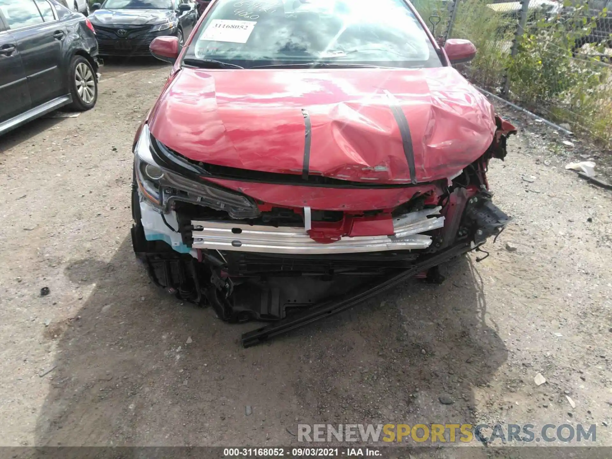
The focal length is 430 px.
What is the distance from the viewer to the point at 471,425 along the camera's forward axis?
6.92 ft

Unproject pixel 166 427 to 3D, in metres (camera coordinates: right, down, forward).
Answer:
(-0.67, 0.94, 2.05)

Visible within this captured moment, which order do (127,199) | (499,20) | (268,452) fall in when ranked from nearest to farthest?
(268,452) < (127,199) < (499,20)

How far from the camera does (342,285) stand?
2.63 metres

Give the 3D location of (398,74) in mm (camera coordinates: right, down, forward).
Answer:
(607, -1016, 2818)

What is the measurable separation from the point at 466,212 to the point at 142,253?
1.92 metres

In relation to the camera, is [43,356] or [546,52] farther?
[546,52]

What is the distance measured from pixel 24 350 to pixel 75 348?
281mm

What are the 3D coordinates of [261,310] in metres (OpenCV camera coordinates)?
(-0.26, 0.48, 2.55)

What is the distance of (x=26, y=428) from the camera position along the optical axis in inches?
80.3

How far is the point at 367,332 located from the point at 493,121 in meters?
1.45

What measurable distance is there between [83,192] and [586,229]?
14.8ft

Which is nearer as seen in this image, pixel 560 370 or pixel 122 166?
pixel 560 370

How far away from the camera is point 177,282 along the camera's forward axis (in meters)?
2.67

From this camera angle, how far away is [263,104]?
2316mm

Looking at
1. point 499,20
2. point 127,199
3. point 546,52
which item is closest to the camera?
point 127,199

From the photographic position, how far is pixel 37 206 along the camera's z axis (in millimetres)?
3848

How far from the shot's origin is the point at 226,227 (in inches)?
81.1

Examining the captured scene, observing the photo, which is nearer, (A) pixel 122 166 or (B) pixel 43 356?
(B) pixel 43 356

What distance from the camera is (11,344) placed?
249 cm

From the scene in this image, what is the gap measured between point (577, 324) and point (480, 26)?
640cm

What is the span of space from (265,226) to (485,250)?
210 cm

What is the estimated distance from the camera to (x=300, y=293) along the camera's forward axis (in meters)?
2.57
